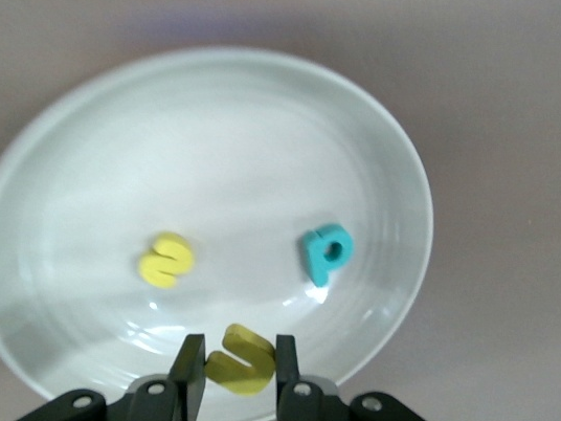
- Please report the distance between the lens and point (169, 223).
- 18.2 centimetres
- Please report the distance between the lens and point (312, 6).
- 16.0 centimetres
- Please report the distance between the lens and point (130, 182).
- 16.8 centimetres
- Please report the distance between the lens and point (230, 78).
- 15.4 centimetres
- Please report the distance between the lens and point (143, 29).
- 14.8 centimetres
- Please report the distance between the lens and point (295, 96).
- 16.4 centimetres
